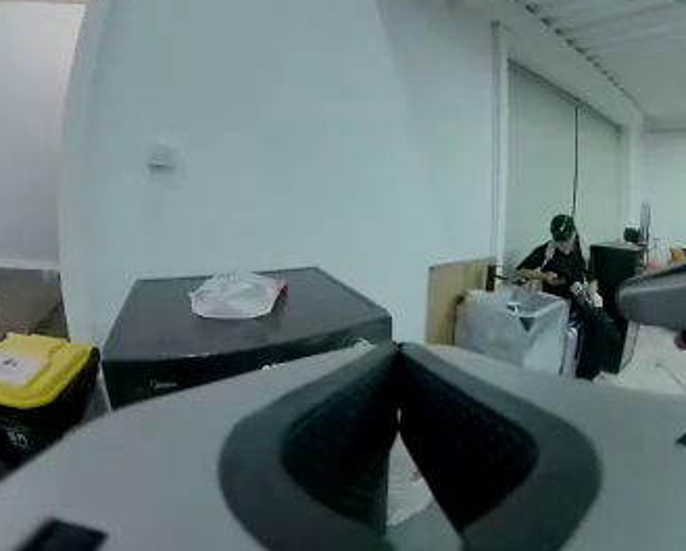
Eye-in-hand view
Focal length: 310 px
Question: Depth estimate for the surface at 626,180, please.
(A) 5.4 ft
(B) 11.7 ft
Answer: (B) 11.7 ft

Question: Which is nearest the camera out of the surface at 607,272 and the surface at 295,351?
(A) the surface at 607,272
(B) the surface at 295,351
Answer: (B) the surface at 295,351

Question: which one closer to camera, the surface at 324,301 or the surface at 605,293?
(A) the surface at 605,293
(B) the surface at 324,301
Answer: (B) the surface at 324,301

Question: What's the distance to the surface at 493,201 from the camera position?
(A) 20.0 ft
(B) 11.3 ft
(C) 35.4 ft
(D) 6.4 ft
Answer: (D) 6.4 ft

